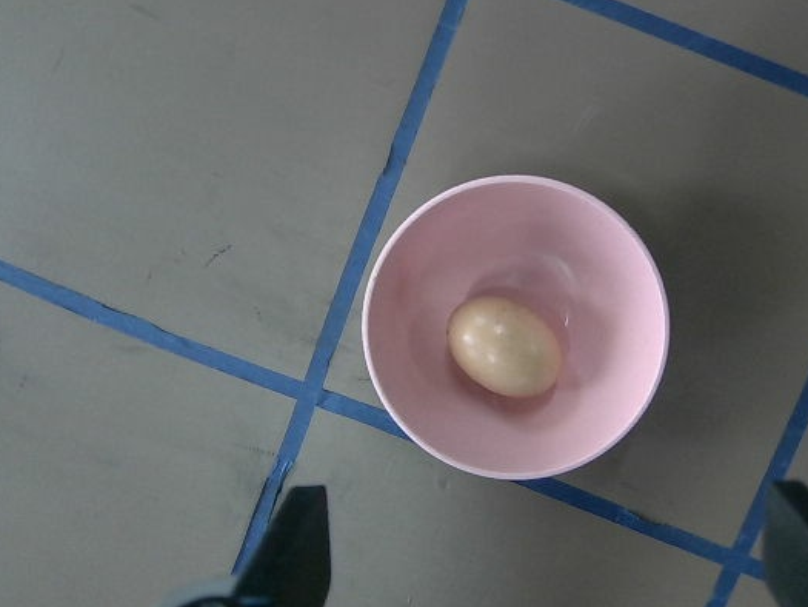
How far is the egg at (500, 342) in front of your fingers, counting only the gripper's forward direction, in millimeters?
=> approximately 173 mm
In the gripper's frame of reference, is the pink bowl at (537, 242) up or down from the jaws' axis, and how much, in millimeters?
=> up 38 mm
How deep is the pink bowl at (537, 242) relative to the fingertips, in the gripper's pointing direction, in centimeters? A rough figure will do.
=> approximately 20 cm
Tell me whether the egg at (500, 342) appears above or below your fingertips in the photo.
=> above
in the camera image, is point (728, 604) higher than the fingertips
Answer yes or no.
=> no
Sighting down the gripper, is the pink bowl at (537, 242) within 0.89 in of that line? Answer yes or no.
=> no
